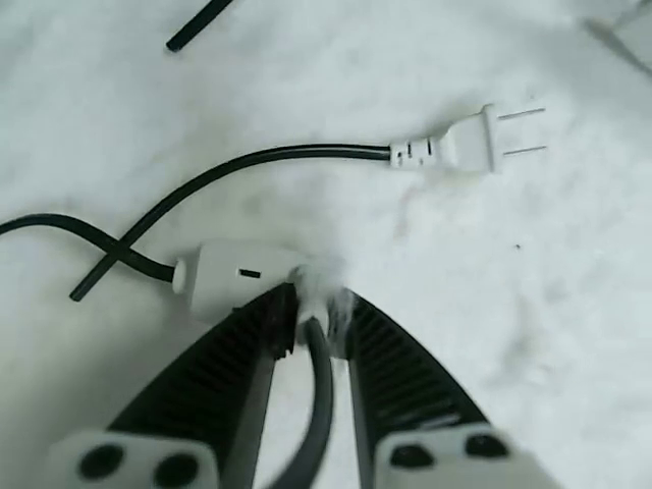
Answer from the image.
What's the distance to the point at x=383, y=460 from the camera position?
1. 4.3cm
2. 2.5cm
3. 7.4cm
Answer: 3
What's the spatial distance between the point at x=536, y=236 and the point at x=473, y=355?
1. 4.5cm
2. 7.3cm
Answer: 1
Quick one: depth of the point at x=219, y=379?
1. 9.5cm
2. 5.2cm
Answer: 1
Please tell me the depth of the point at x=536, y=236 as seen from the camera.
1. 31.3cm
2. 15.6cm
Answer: 2
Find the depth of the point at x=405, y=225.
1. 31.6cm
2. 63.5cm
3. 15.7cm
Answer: 3
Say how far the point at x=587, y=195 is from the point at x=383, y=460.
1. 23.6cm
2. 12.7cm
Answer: 2
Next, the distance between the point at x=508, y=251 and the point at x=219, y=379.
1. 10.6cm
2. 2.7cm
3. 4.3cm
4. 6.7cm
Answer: 1
